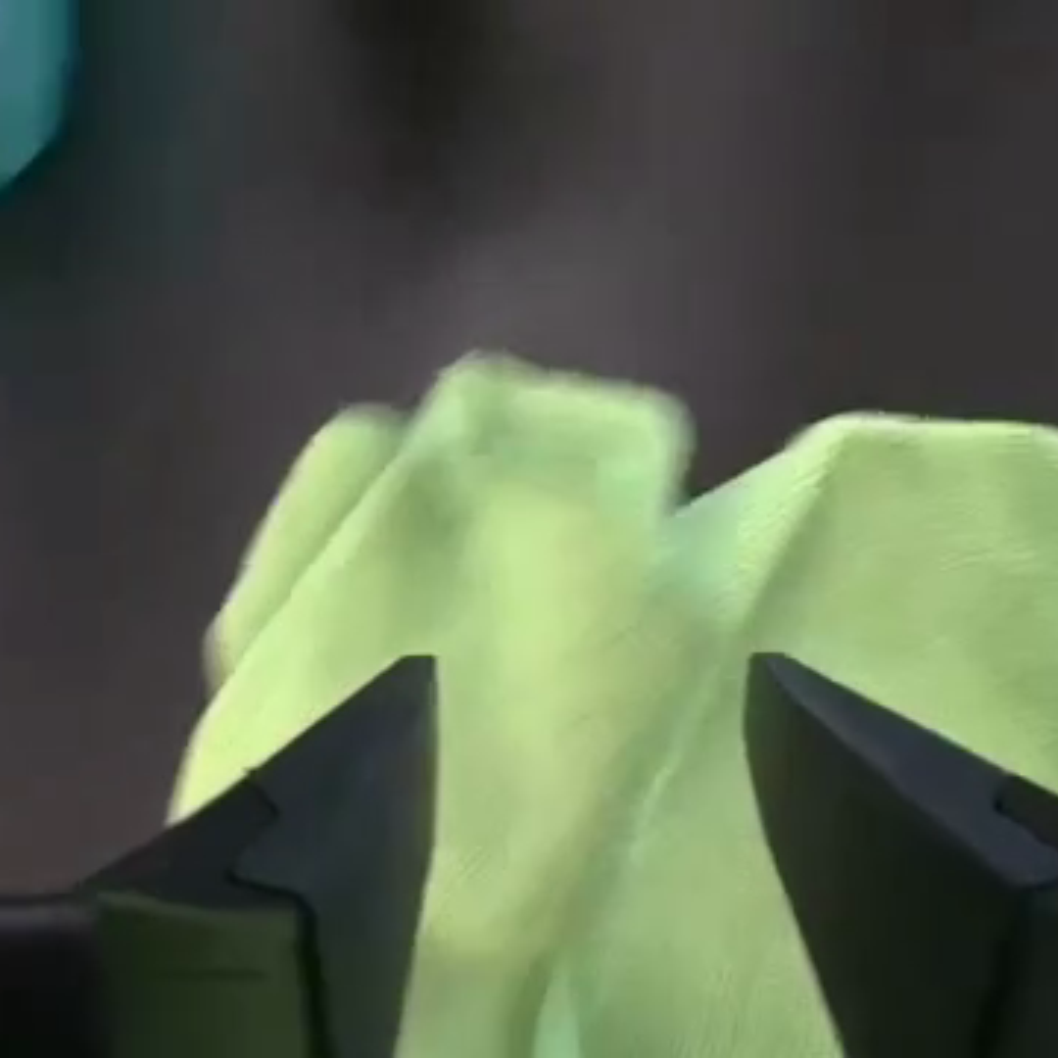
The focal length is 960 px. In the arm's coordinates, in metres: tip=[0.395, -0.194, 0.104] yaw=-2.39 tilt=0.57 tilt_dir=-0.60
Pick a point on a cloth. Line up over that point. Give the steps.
Cloth: at (968, 562)
Where the gripper would land: (624, 719)
Offset right in the image ≈ 0.074 m
Offset up in the image ≈ 0.032 m
Image right, in the arm's axes = (cos(yaw), sin(yaw)) = (cos(-2.39), sin(-2.39)) = (-0.731, -0.683)
Image up, in the arm's axes = (-sin(yaw), cos(yaw)) = (0.683, -0.731)
Move = offset right · image right + offset up · image up = 0.074 · (-0.731, -0.683) + 0.032 · (0.683, -0.731) = (-0.032, -0.074) m
Target = tip + move = (0.395, -0.194) + (-0.032, -0.074) = (0.363, -0.268) m
Distance to move = √((-0.032)² + (-0.074)²) = 0.081 m
Lined up to begin with (within 0.02 m)? 0.081 ≥ 0.02, so no
